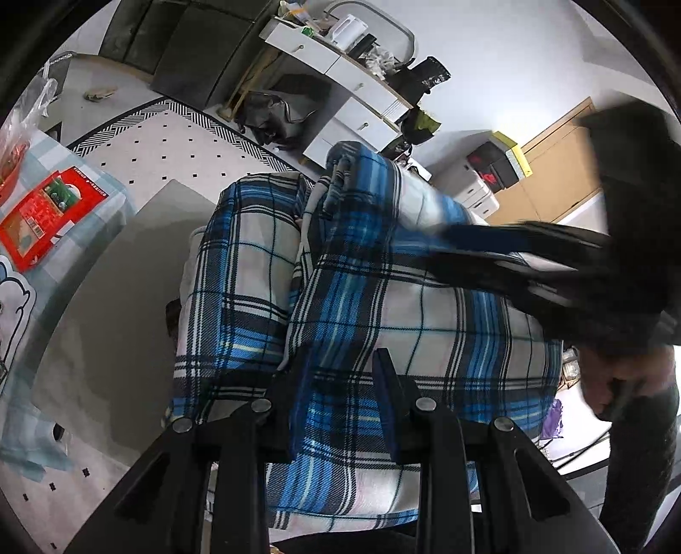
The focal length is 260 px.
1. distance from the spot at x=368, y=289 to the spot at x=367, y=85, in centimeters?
It's about 134.3 cm.
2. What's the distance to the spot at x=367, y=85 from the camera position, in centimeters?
Roughly 99.9 cm.
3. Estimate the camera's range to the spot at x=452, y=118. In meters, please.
Estimated at 1.360 m.
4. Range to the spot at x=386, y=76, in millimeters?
Around 982 mm.
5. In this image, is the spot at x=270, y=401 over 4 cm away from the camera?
Yes
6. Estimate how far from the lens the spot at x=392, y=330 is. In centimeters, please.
Roughly 13.0 cm from the viewpoint.
